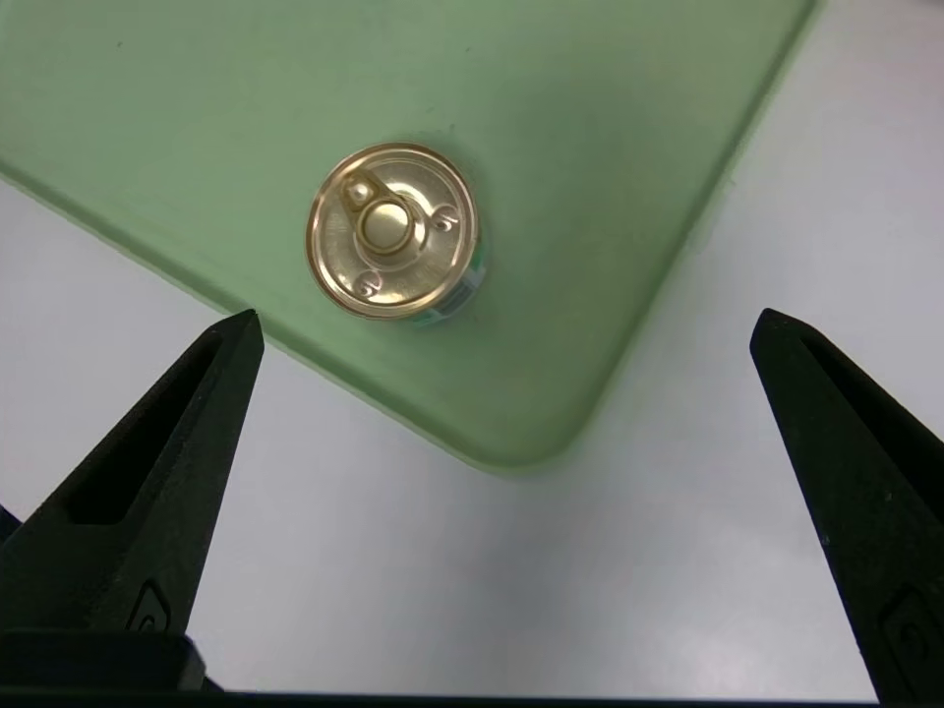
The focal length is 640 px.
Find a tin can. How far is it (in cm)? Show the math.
Location: (393, 252)
Edges: (379, 144), (404, 319)
Apparent size = sqrt((404 - 379)^2 + (319 - 144)^2) = 177 px
Actual size ≈ 6.6 cm
Depth = focal length * actual size / apparent size = 640 * 6.6 / 177 = 23.9 cm
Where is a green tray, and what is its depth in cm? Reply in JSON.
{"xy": [171, 114], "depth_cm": 30.3}
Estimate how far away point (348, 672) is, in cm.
25.8
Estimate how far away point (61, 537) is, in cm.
7.0
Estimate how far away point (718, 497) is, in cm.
23.0
